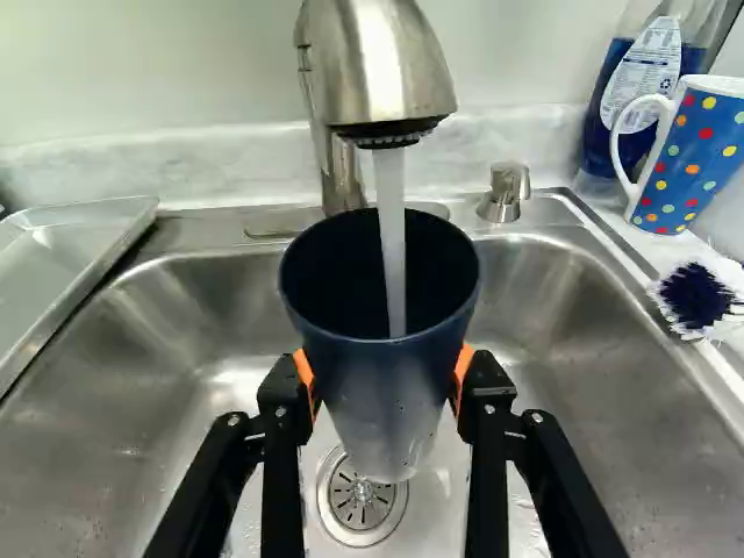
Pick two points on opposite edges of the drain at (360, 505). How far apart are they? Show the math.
Physical span ≈ 11.0 cm
Edge pixels: (316, 481), (398, 526)
Span in pixels = sqrt((398 - 316)^2 + (526 - 481)^2) = 94 px
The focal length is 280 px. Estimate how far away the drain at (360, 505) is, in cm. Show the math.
Depth = focal length * physical span / span in pixels = 280 * 11.0 / 94 = 32.8 cm
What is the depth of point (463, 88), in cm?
35.1
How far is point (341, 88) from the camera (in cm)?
9.4
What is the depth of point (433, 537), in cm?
30.2
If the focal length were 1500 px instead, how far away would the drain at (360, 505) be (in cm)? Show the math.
Depth = focal length * physical span / span in pixels = 1500 * 11.0 / 94 = 175.5 cm
